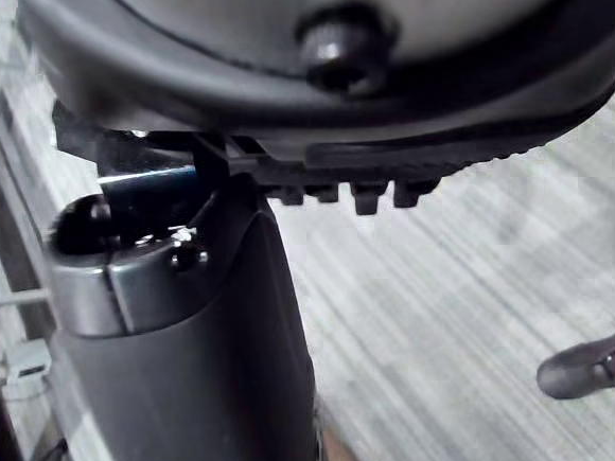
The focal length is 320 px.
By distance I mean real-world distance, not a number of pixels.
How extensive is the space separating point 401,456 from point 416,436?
7.5 centimetres

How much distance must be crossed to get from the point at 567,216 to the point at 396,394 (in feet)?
1.606

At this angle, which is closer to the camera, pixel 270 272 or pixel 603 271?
pixel 270 272

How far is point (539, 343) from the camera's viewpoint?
0.546 m

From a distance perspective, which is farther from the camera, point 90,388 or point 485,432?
point 485,432

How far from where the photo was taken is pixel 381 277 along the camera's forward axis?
2.230 feet

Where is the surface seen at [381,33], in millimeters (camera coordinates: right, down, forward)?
(11, -28, 46)

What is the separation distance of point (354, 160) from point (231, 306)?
0.128ft

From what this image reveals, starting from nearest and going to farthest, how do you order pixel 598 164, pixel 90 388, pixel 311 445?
pixel 90 388 → pixel 311 445 → pixel 598 164

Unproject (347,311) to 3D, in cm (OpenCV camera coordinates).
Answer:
(9.3, 18.7, 73.8)

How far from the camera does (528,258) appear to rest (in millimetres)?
535

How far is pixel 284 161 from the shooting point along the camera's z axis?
6.9 centimetres

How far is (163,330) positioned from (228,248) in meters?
0.018

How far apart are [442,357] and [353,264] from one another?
0.257 meters

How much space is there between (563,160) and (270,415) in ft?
1.989

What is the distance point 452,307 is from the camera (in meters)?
0.613

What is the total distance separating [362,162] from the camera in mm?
69

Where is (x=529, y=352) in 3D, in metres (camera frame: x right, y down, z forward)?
(0.392, 0.215, 0.556)

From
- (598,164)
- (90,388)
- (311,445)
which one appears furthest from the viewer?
(598,164)

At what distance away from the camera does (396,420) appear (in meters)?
0.717

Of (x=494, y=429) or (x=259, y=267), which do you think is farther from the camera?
(x=494, y=429)

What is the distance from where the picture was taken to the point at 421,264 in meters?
0.630

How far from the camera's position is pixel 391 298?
26.57 inches
